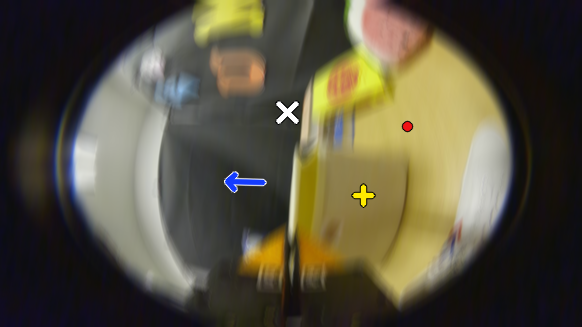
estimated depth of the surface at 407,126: 8.1 in
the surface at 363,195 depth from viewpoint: 6.9 in
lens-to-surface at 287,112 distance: 35.9 in
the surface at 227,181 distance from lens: 36.1 in
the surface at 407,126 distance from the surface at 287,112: 32.4 in
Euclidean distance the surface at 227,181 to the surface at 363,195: 36.4 in
